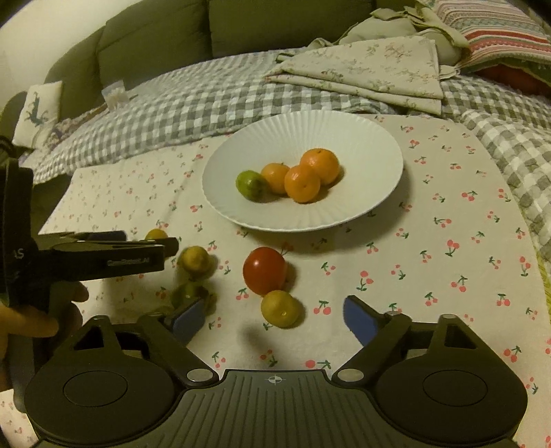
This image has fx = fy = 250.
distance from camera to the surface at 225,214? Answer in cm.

22.0

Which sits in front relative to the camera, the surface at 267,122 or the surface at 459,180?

surface at 459,180

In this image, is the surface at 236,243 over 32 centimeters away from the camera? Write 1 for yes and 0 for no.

0

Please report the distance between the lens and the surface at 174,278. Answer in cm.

23.8

